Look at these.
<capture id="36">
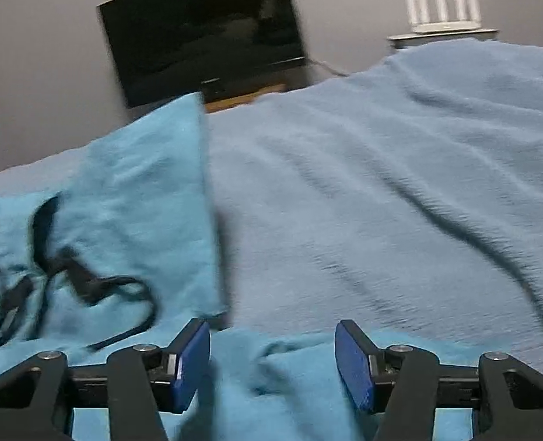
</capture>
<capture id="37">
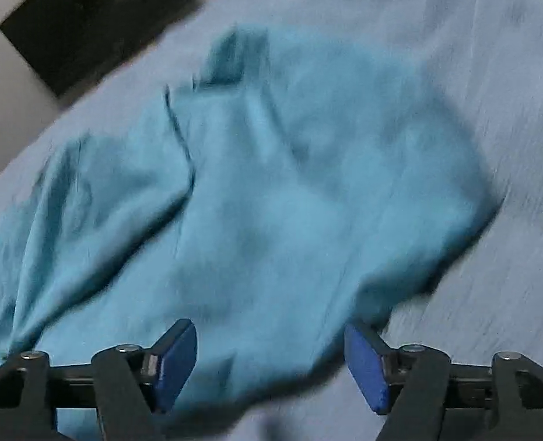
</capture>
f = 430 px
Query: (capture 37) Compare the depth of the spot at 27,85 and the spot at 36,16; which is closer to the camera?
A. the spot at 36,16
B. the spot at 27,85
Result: A. the spot at 36,16
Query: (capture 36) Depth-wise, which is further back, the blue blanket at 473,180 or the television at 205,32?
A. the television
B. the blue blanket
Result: A. the television
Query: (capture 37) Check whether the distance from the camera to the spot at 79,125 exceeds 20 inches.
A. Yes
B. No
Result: A. Yes
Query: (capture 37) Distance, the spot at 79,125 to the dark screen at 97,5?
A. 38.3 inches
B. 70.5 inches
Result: A. 38.3 inches
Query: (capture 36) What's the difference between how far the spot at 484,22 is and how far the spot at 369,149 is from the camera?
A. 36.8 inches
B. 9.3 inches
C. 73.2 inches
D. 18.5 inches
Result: A. 36.8 inches
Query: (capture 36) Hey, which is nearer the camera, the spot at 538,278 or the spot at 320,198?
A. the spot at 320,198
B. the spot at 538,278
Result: B. the spot at 538,278
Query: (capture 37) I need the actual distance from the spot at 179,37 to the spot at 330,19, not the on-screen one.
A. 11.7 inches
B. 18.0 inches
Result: B. 18.0 inches
